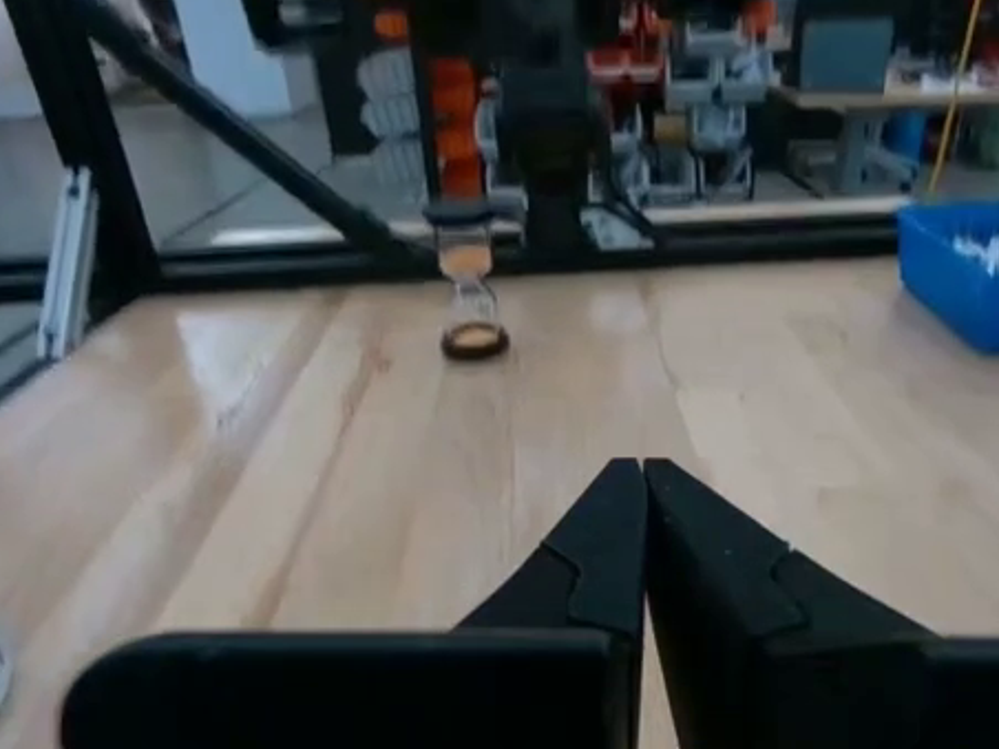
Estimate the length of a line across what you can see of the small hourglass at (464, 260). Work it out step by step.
Actual size ≈ 10.1 cm
Opposite edges: (457, 202), (476, 358)
Apparent size = √((476 − 457)² + (358 − 202)²) = 157 px
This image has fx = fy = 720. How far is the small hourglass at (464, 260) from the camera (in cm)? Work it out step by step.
Depth = focal length × actual size / apparent size = 720 × 10.1 / 157 = 46.3 cm
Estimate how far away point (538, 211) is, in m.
0.594
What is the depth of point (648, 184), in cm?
230.2
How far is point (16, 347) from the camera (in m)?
0.525
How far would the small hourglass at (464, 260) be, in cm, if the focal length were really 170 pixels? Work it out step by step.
Depth = focal length × actual size / apparent size = 170 × 10.1 / 157 = 10.9 cm
